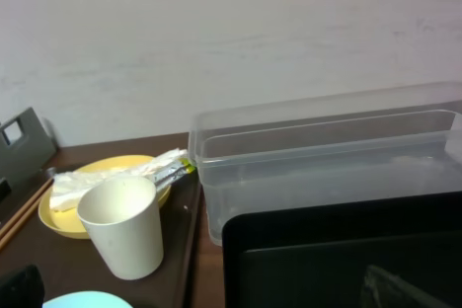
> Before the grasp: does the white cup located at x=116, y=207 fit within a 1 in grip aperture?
no
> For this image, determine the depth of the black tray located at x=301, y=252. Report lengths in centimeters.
31.7 cm, roughly.
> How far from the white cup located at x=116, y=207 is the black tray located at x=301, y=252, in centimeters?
Roughly 19.1 cm.
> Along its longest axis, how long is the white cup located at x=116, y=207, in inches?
It measures roughly 4.0 in.
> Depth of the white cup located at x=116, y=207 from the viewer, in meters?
0.330 m or so.
